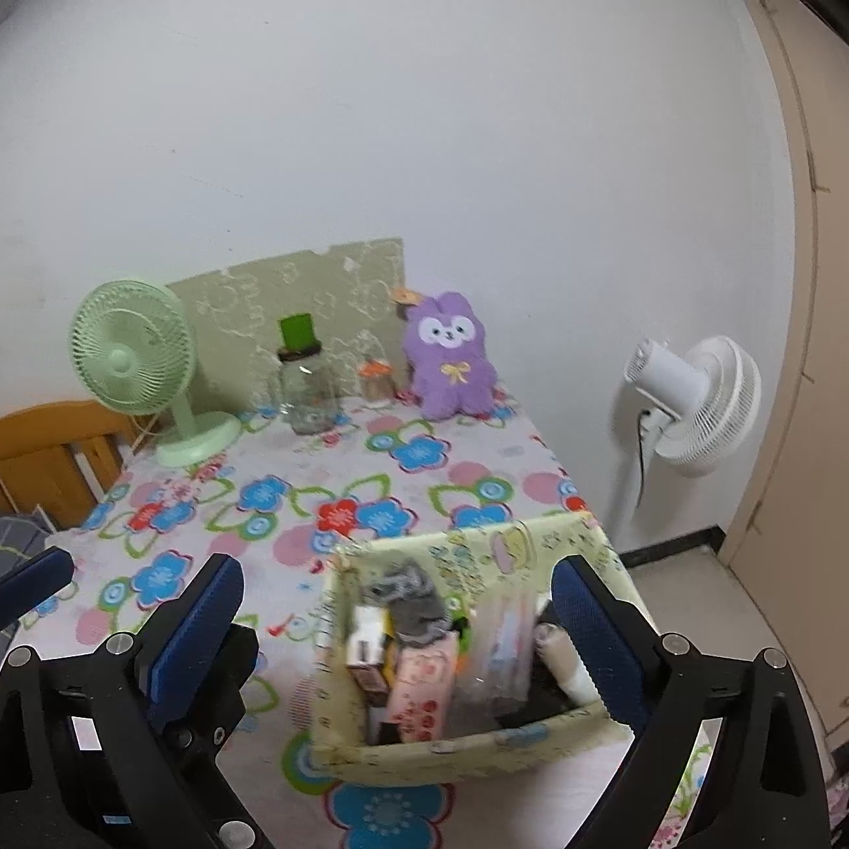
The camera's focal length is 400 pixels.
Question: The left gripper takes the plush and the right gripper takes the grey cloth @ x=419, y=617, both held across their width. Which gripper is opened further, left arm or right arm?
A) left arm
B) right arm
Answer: A

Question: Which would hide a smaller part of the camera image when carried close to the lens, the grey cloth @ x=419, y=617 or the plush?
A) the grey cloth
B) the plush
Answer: A

